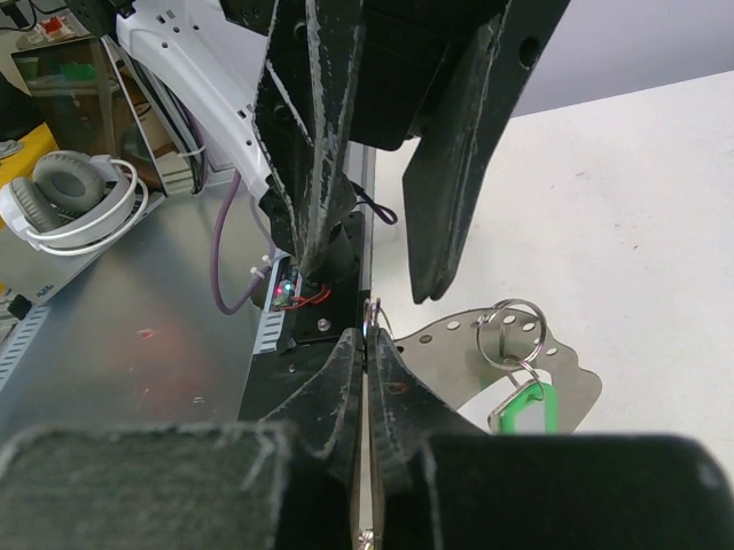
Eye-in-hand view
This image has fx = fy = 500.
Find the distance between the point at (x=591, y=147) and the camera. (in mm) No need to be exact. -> Its depth is about 621 millimeters.
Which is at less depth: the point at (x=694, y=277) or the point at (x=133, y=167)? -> The point at (x=694, y=277), it seems.
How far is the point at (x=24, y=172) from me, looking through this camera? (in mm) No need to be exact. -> 2310 millimeters.
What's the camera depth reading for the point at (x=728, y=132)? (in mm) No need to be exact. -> Close to 573 millimeters.
